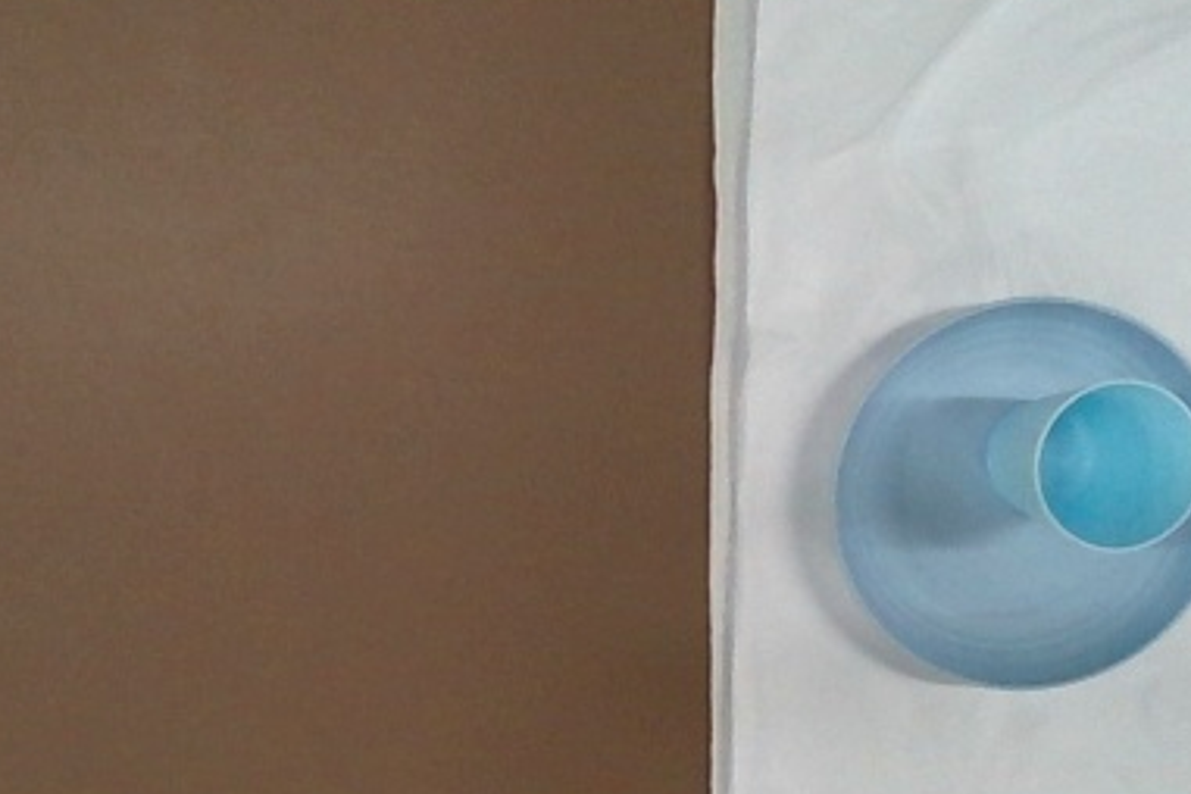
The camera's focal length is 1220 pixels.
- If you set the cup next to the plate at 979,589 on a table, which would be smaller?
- The cup.
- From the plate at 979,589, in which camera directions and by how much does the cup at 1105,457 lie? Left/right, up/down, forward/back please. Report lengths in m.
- Right 0.04m, up 0.07m and back 0.04m.
